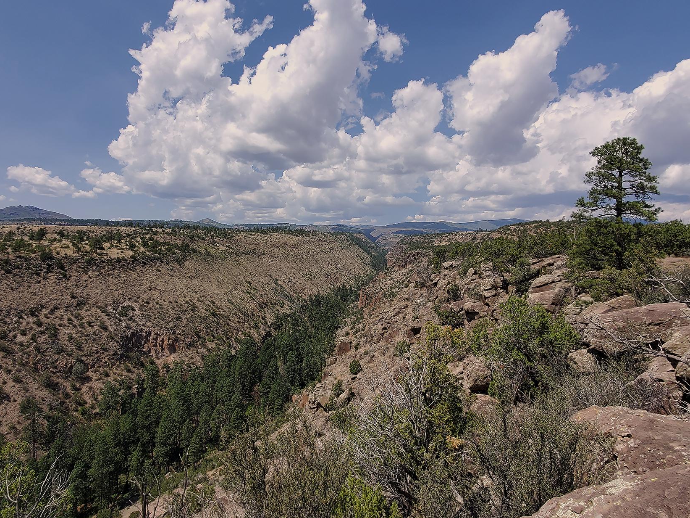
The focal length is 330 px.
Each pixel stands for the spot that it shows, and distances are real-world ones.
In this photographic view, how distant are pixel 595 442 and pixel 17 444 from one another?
3035 cm

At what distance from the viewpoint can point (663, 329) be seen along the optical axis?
1524 cm

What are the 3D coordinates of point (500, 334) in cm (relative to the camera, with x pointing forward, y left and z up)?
(1937, -857, -430)

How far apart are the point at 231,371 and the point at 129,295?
29652mm

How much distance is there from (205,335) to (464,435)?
72430 mm

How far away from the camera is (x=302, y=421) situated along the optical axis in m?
19.9

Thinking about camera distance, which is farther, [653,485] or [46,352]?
[46,352]

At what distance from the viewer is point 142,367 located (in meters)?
61.0

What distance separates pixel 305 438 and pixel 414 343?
744 inches

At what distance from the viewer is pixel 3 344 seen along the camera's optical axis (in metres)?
48.3

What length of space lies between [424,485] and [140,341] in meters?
70.3

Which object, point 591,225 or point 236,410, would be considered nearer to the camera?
point 591,225

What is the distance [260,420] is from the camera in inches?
676

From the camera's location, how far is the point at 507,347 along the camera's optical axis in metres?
19.3

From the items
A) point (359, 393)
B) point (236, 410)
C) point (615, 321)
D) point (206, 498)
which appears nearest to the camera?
point (206, 498)

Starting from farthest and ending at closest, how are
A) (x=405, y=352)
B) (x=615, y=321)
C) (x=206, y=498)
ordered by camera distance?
(x=405, y=352), (x=615, y=321), (x=206, y=498)

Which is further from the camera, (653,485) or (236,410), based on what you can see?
(236,410)

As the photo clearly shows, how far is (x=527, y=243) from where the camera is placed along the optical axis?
53796 mm

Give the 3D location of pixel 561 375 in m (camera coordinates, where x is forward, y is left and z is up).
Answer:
(16.83, -10.28, -5.66)

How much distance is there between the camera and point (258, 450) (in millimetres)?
14587

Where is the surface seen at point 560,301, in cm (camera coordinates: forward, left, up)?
(2897, -1755, -356)

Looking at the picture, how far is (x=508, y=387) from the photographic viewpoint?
1820cm

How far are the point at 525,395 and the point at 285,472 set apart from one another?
496 inches
